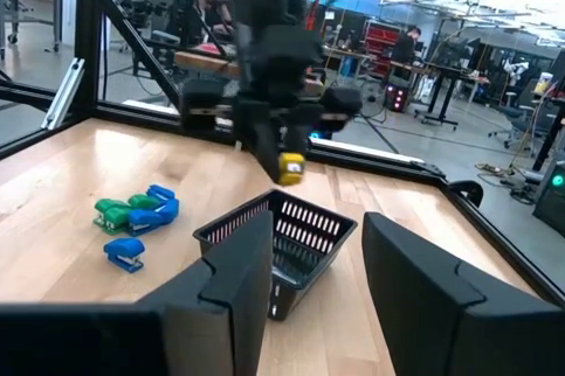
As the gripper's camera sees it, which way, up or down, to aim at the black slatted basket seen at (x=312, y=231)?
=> Go down to aim at the black slatted basket seen at (x=312, y=231).
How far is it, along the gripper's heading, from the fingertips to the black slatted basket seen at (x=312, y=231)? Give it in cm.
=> The black slatted basket seen at (x=312, y=231): 29.7 centimetres.
